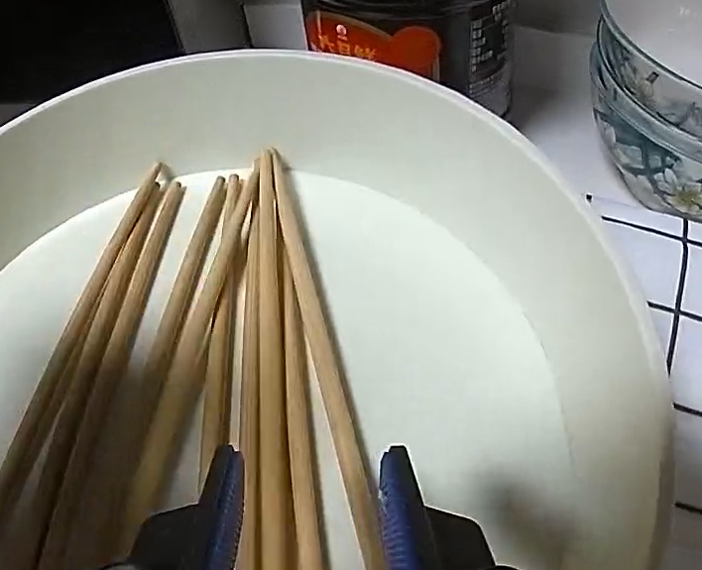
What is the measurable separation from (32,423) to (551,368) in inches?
7.30

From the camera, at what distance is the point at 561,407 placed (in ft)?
0.62

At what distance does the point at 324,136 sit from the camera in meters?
0.24

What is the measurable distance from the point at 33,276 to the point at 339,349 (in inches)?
5.69

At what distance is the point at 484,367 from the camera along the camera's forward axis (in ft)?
0.66

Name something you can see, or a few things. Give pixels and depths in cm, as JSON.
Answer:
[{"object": "chopsticks", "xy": [266, 396], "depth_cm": 19.9}]

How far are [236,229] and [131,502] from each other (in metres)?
0.12

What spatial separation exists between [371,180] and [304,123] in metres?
0.04

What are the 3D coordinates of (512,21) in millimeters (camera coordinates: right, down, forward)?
(71, -116, 243)

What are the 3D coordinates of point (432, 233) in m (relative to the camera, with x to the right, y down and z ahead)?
(0.032, -0.020, 0.236)

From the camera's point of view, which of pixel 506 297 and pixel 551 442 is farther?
pixel 506 297

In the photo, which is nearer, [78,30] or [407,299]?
[407,299]

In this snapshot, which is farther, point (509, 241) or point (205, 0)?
point (205, 0)

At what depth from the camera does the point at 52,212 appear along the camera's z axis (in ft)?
0.84

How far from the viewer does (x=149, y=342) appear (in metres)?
0.22

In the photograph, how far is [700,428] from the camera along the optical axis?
20.3 cm

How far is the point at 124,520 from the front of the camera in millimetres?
179

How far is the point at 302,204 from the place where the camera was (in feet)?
0.83
